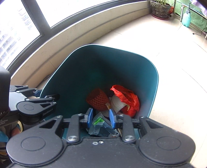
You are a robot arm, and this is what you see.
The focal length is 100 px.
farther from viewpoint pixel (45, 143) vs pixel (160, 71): Pixel (160, 71)
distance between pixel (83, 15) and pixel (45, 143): 0.740 metres
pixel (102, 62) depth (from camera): 0.294 metres
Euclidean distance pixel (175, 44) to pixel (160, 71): 0.399 metres
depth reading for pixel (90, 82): 0.347 metres
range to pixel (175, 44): 0.570 metres
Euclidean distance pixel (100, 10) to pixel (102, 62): 0.596 metres
